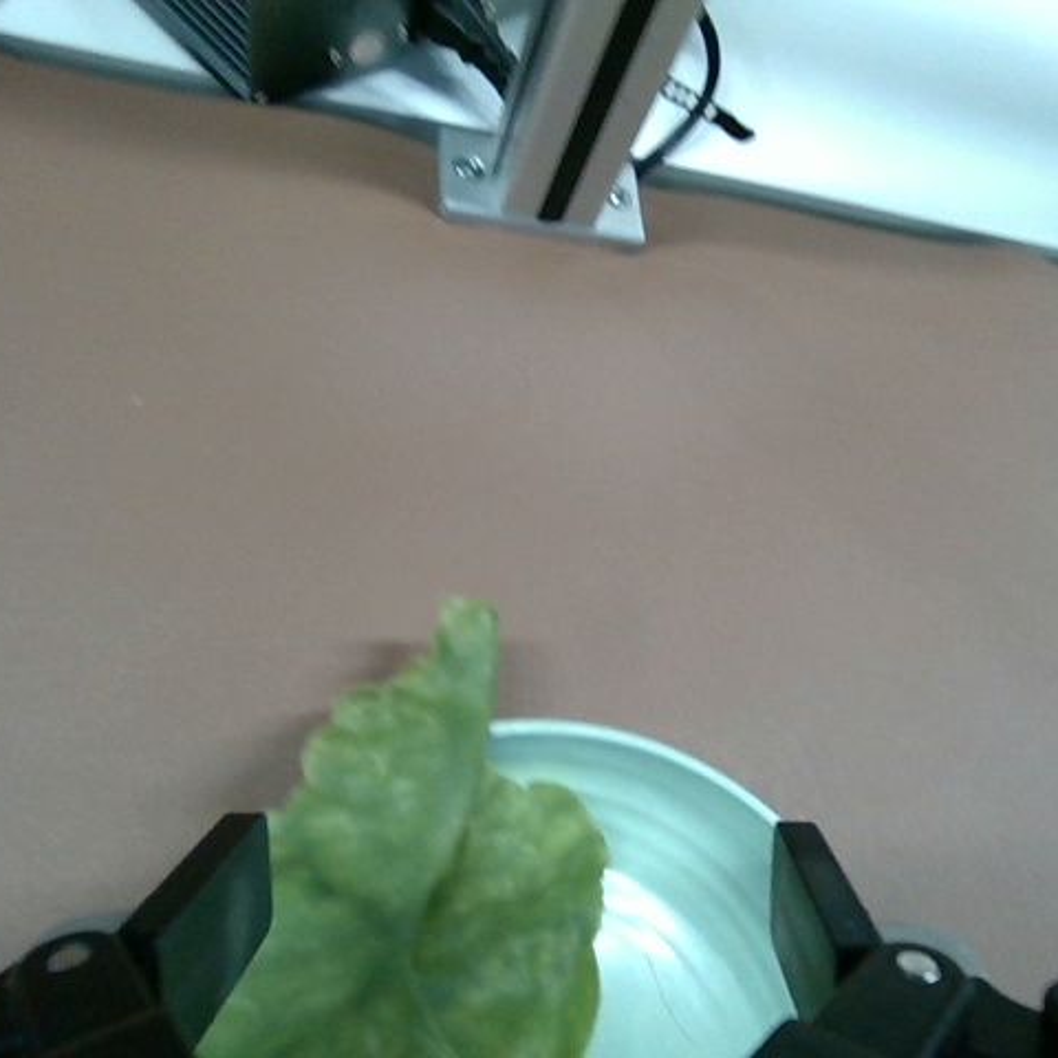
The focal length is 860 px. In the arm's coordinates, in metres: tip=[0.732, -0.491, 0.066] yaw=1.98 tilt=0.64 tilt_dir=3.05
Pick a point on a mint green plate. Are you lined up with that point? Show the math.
Mint green plate: pixel (693, 981)
Going straight down, the gripper lands at: (470, 880)
Error right in the picture ≈ 0.064 m
Error up in the picture ≈ -0.022 m
Picture right, in the arm's axes = (cos(yaw), sin(yaw)) = (cos(1.98), sin(1.98)) = (-0.398, 0.917)
Picture up, in the arm's axes = (-sin(yaw), cos(yaw)) = (-0.917, -0.398)
Move = error right × picture right + error up × picture up = 0.064 × (-0.398, 0.917) + (-0.022) × (-0.917, -0.398) = (-0.005, 0.067) m
Goal = tip + move = (0.732, -0.491) + (-0.005, 0.067) = (0.727, -0.424) m
Length of the move = √((-0.005)² + 0.067²) = 0.067 m
Lined up (within 0.02 m)? 0.067 ≥ 0.02, so no
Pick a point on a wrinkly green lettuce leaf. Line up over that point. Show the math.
Wrinkly green lettuce leaf: pixel (439, 882)
Going straight down, the gripper lands at: (470, 880)
Error right in the picture ≈ -0.009 m
Error up in the picture ≈ -0.001 m
Picture right, in the arm's axes = (cos(yaw), sin(yaw)) = (cos(1.98), sin(1.98)) = (-0.398, 0.917)
Picture up, in the arm's axes = (-sin(yaw), cos(yaw)) = (-0.917, -0.398)
Move = error right × picture right + error up × picture up = -0.009 × (-0.398, 0.917) + (-0.001) × (-0.917, -0.398) = (0.004, -0.008) m
Goal = tip + move = (0.732, -0.491) + (0.004, -0.008) = (0.736, -0.499) m
Length of the move = √(0.004² + (-0.008)²) = 0.009 m
Lined up before moving (within 0.02 m)? 0.009 < 0.02, so yes
